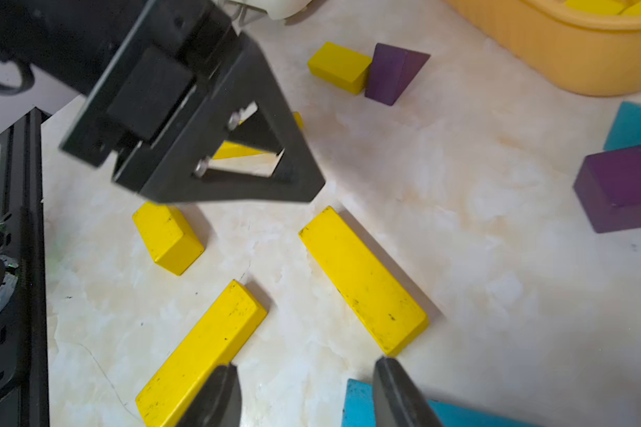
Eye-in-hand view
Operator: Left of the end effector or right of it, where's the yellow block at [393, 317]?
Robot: Right
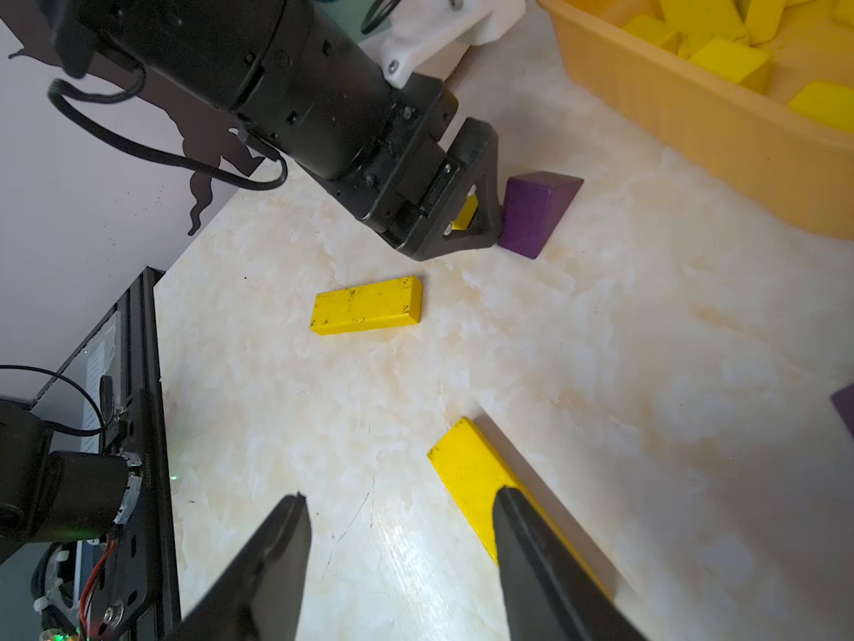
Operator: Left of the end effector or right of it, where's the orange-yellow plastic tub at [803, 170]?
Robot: Right
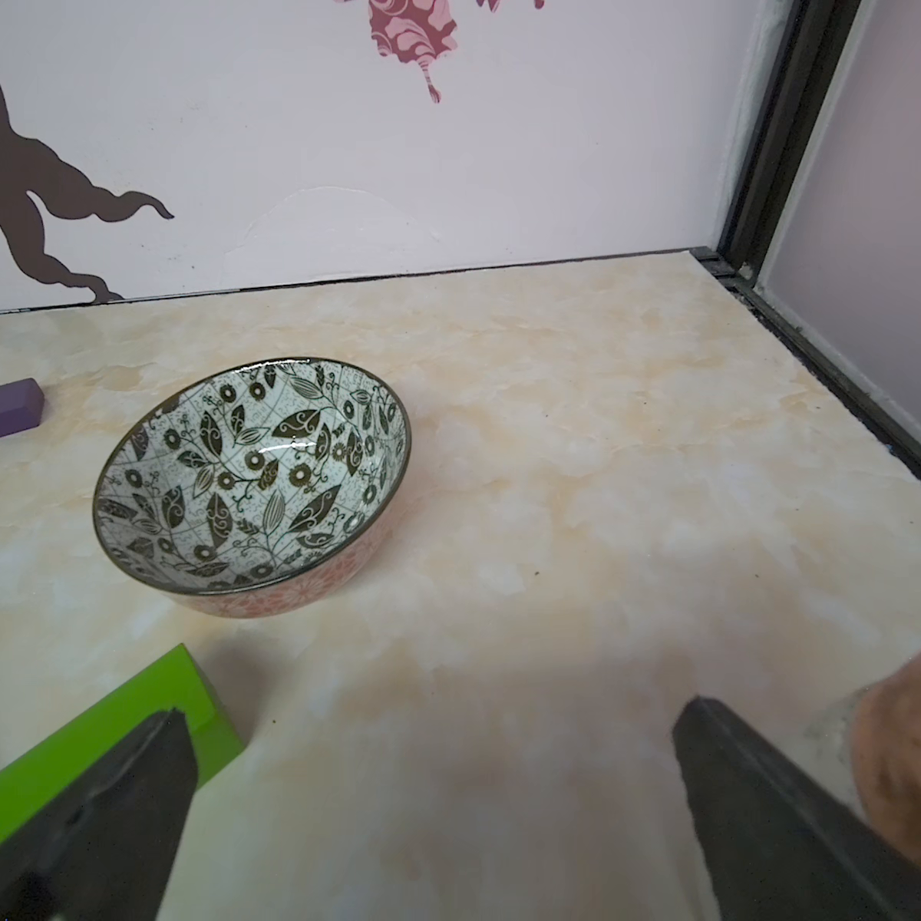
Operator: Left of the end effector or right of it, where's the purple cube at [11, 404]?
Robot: Left
